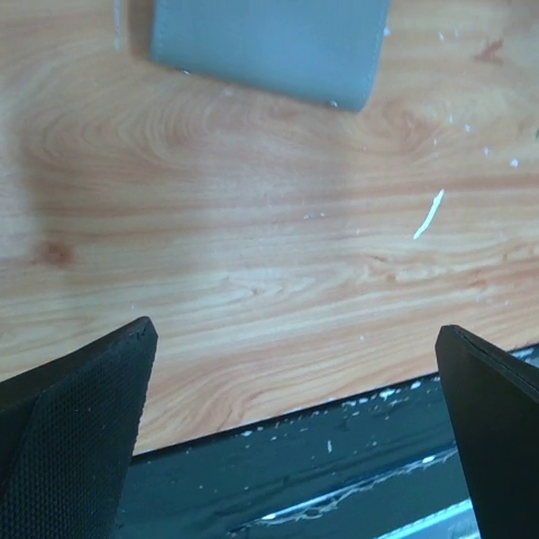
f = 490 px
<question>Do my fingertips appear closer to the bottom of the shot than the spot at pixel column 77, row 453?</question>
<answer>No.</answer>
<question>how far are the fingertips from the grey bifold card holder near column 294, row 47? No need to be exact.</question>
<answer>Distance is 0.14 m.</answer>
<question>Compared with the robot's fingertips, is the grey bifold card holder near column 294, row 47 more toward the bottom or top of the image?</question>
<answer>The grey bifold card holder near column 294, row 47 is closer to the top edge than the robot's fingertips.</answer>
